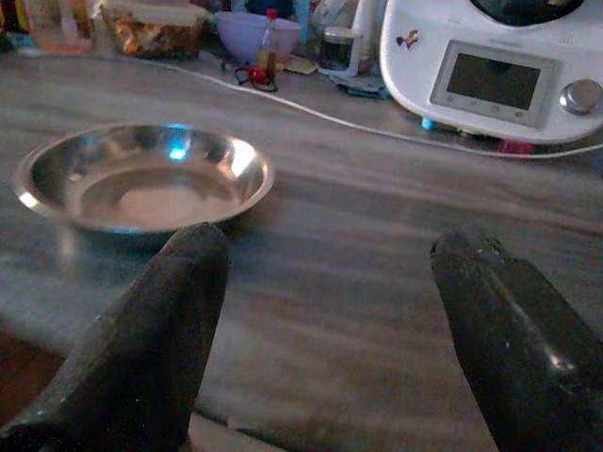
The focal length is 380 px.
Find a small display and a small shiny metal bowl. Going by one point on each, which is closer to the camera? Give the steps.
Small display: pixel (493, 80), depth ≈ 42.8 cm
Small shiny metal bowl: pixel (116, 179), depth ≈ 25.8 cm
Depths: 25.8 < 42.8
Answer: small shiny metal bowl
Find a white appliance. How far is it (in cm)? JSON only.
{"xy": [472, 72], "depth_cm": 43.4}
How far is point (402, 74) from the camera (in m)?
0.45
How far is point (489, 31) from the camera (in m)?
0.44
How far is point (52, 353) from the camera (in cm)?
14.9
